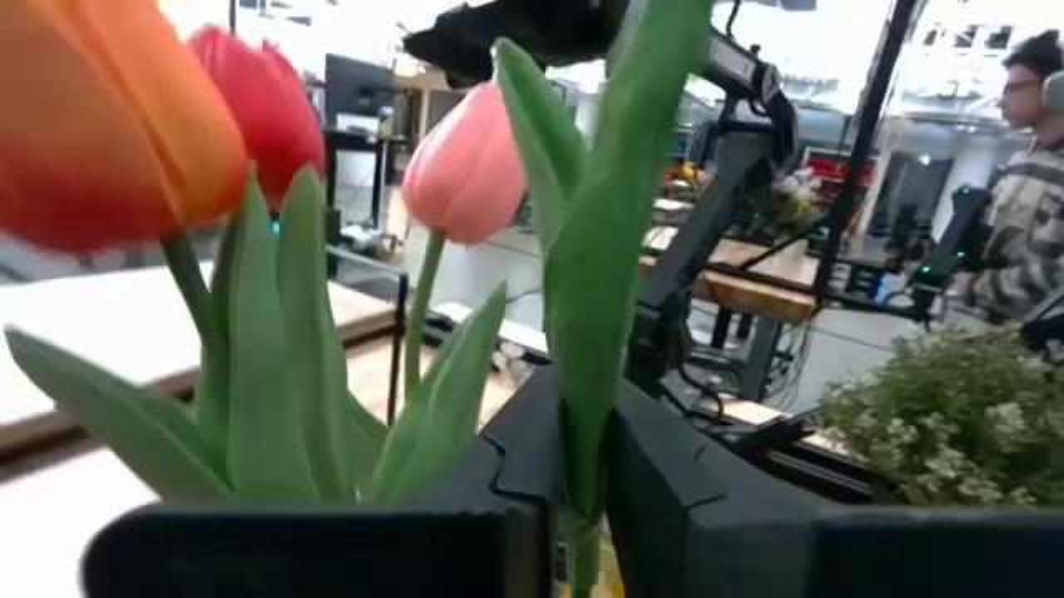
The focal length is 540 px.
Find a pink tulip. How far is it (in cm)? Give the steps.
Position in the image: (463, 183)
Opposite edges: (432, 129), (516, 208)
Apparent size = √((516 − 432)² + (208 − 129)²) = 115 px
Physical size ≈ 3.1 cm
Depth = focal length × physical size ÷ apparent size = 540 × 3.1 ÷ 115 = 14.6 cm
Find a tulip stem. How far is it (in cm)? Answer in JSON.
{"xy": [438, 240], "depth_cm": 14.3}
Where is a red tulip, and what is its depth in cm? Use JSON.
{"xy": [253, 73], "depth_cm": 11.6}
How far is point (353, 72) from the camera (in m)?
4.12
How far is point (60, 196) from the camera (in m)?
0.07
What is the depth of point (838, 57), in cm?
351.1
